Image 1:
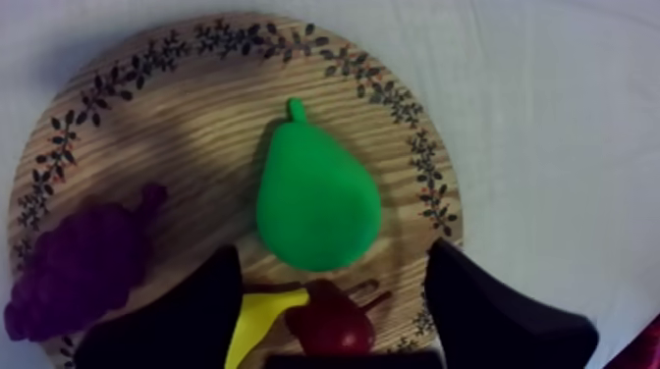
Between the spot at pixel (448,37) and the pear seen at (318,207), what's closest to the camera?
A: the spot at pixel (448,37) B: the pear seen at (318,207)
B: the pear seen at (318,207)
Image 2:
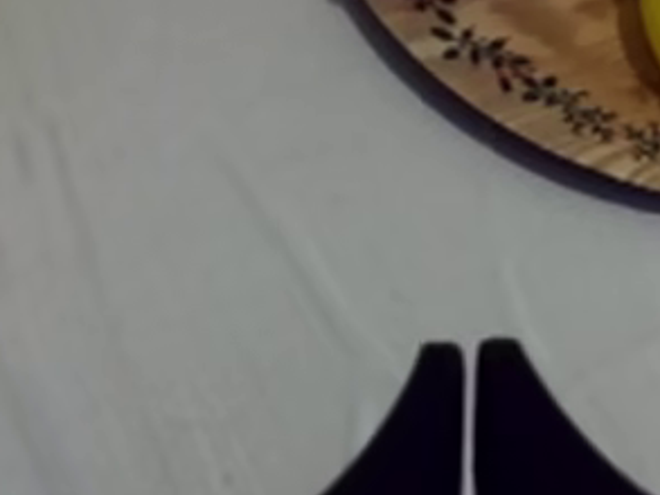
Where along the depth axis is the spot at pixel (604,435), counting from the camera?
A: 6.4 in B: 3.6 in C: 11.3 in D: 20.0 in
C: 11.3 in
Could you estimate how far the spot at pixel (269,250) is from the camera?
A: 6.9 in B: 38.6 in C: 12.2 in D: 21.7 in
C: 12.2 in
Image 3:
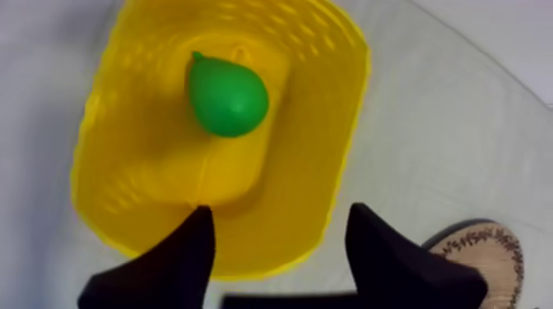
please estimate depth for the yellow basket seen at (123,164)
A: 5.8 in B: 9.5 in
B: 9.5 in
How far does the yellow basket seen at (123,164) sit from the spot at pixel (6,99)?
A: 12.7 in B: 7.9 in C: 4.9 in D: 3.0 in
B: 7.9 in
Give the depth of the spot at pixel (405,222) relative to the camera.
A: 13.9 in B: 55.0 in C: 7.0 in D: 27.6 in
A: 13.9 in
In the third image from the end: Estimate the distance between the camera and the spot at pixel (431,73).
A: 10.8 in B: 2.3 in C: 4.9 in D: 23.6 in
A: 10.8 in
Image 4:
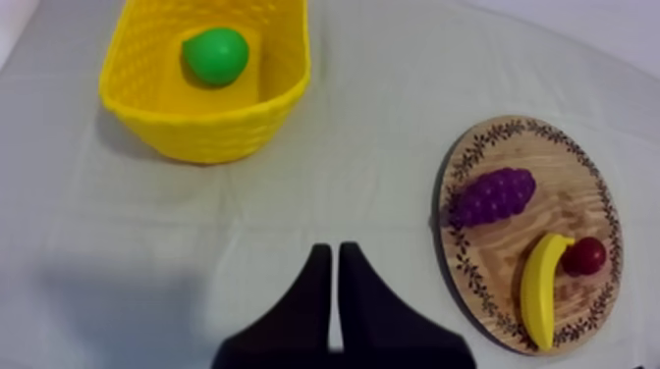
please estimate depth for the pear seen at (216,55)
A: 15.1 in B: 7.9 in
A: 15.1 in
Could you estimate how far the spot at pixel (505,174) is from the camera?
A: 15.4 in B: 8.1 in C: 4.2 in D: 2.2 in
A: 15.4 in
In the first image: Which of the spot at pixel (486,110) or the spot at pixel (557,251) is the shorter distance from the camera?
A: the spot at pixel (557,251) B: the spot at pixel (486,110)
B: the spot at pixel (486,110)
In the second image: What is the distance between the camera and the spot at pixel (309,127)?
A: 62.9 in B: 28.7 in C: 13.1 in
C: 13.1 in
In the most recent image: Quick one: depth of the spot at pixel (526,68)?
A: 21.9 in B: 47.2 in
A: 21.9 in
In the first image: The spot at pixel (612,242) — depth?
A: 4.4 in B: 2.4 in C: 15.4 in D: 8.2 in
C: 15.4 in
